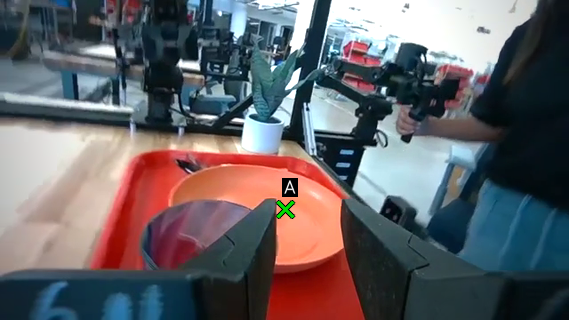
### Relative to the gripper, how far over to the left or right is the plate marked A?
14mm left

